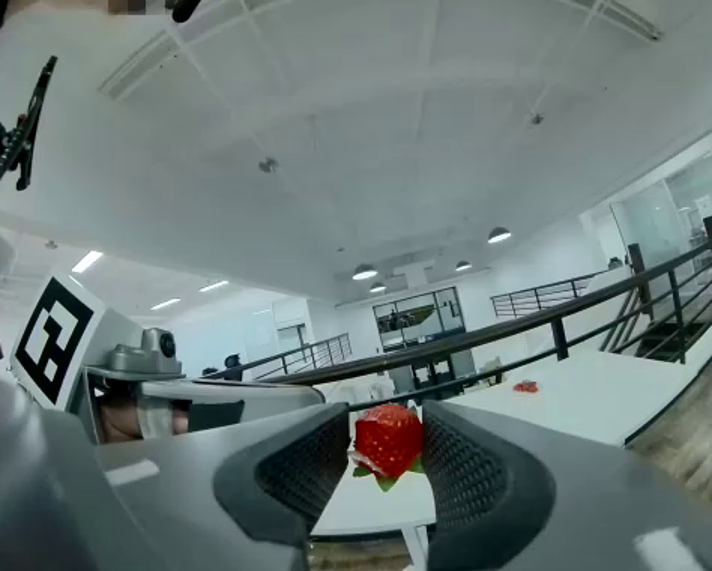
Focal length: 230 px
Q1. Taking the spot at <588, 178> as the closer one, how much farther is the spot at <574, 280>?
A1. Approximately 3.8 feet

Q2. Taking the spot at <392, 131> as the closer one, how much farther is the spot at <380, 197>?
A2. Approximately 5.1 feet

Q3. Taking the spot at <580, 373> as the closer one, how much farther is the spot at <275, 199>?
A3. Approximately 10.2 feet

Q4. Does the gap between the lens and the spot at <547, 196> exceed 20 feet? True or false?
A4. False

